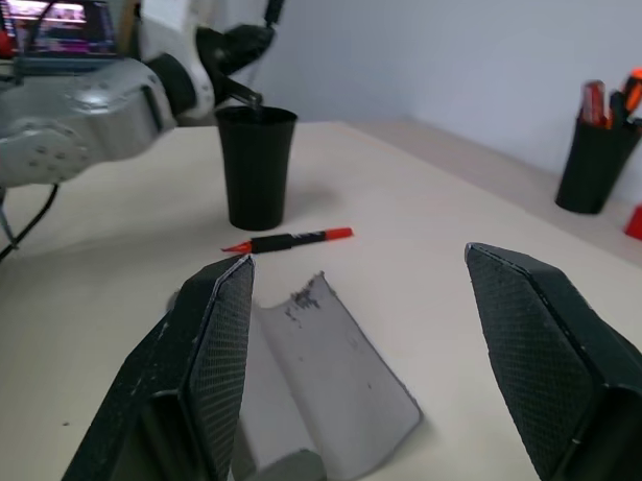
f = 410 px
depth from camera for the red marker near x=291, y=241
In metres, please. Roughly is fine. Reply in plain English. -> Roughly 0.41 meters from the viewpoint.
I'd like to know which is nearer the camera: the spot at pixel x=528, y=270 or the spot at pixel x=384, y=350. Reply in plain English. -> The spot at pixel x=528, y=270 sits closer.
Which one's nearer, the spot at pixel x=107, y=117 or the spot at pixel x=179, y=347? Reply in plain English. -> That would be the spot at pixel x=179, y=347.
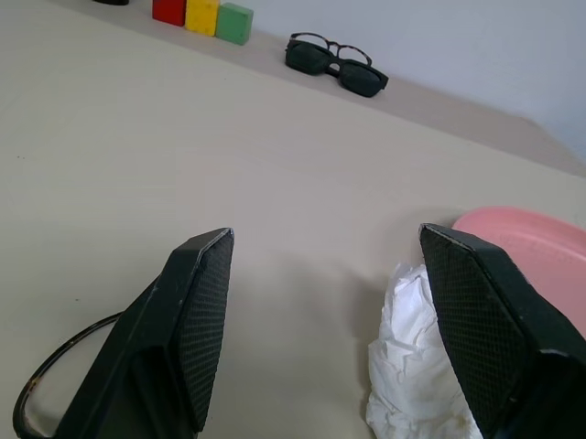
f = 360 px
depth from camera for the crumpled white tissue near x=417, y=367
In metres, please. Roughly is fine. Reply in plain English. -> Roughly 0.15 meters from the viewpoint.
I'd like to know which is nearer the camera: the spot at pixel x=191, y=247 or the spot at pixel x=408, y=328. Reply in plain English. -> The spot at pixel x=191, y=247 sits closer.
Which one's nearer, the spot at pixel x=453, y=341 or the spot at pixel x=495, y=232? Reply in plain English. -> That would be the spot at pixel x=453, y=341.
